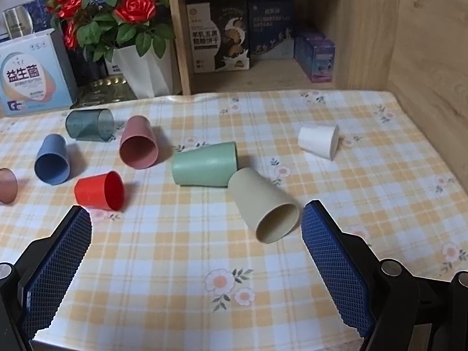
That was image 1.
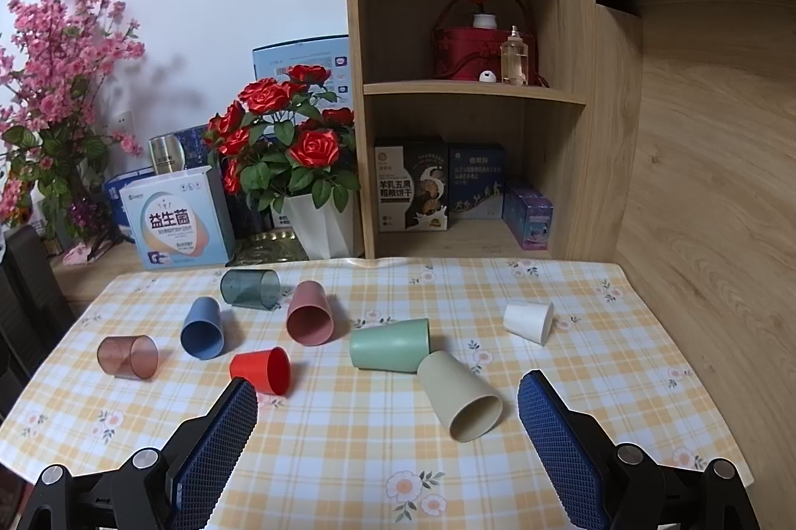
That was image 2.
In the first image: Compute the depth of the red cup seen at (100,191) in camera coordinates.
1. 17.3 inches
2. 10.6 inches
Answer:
1
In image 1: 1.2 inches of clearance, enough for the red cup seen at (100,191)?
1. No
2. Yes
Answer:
1
